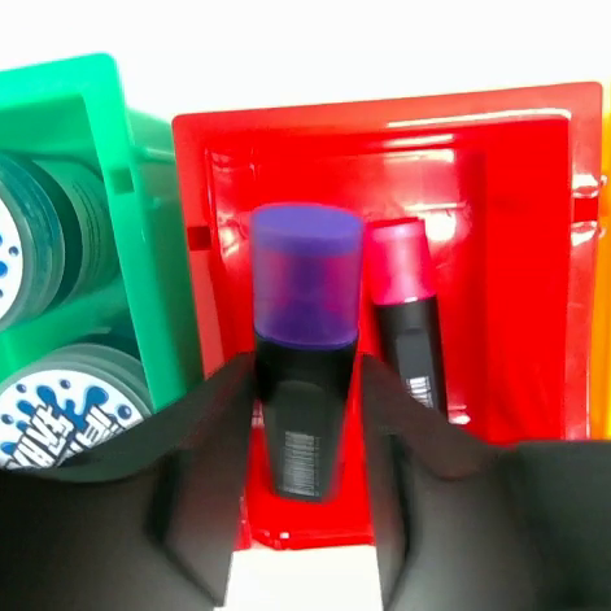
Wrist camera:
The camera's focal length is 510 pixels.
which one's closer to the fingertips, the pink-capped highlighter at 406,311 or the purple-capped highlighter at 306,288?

purple-capped highlighter

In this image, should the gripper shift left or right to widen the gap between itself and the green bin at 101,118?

right

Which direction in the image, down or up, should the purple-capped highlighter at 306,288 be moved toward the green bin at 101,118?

up

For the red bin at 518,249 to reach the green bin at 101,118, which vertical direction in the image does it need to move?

up

